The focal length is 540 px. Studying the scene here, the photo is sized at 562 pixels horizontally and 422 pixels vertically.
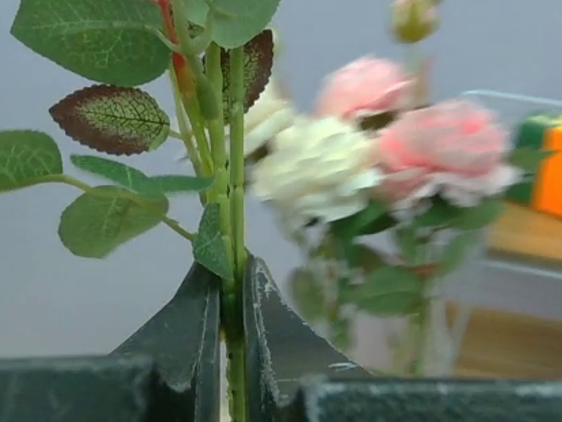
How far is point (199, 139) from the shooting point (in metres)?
0.123

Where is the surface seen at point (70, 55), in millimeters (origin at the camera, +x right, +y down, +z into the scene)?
(-46, -34, 113)

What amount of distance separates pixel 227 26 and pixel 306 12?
1.514ft

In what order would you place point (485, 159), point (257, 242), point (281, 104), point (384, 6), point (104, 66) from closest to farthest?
point (104, 66)
point (485, 159)
point (281, 104)
point (384, 6)
point (257, 242)

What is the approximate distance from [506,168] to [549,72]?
292 mm

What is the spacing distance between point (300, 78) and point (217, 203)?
1.561 feet

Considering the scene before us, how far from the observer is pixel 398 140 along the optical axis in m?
0.293

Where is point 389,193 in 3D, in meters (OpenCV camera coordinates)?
(0.058, -0.009, 0.291)

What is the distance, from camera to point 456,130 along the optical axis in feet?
0.939

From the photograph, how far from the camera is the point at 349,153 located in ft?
0.924

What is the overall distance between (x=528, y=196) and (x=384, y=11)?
0.751 feet

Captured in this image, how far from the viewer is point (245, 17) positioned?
11.7cm

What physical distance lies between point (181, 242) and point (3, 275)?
28.4 centimetres

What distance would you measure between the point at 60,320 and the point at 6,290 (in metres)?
0.091

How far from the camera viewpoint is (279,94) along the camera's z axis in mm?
310

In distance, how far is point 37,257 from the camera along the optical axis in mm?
719

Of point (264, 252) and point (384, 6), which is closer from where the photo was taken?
point (384, 6)

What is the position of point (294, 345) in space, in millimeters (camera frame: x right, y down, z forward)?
(2, 21, 85)

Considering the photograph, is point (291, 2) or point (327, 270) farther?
point (291, 2)

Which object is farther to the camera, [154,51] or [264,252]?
[264,252]

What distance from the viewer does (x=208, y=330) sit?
0.092m

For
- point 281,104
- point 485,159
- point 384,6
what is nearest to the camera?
point 485,159

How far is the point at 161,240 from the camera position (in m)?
0.681
